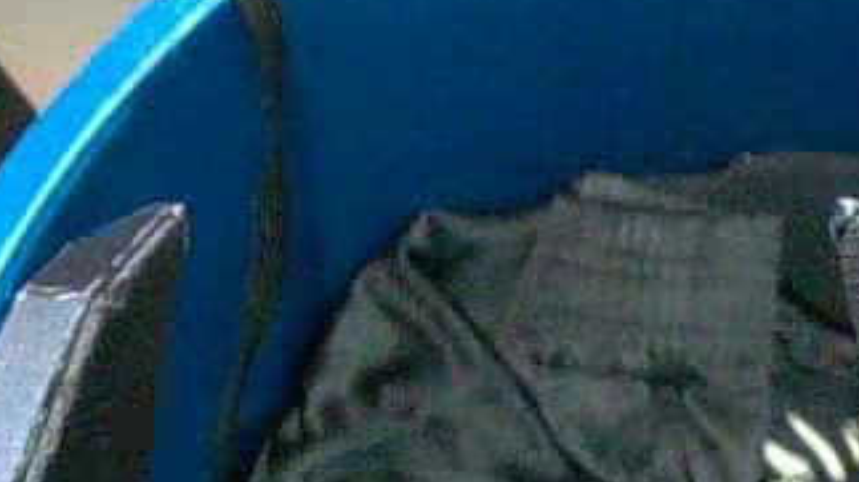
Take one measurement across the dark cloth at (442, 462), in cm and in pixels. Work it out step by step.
Actual span ≈ 12.2 cm
Edge pixels: (259, 462), (759, 462)
Span in pixels = 759 - 259 = 500 px
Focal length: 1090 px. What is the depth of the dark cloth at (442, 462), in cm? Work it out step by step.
Depth = focal length * actual span / span in pixels = 1090 * 12.2 / 500 = 26.6 cm
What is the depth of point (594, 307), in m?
0.28
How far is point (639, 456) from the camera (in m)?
0.26
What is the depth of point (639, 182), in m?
0.29
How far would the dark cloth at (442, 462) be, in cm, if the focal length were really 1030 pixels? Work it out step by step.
Depth = focal length * actual span / span in pixels = 1030 * 12.2 / 500 = 25.1 cm
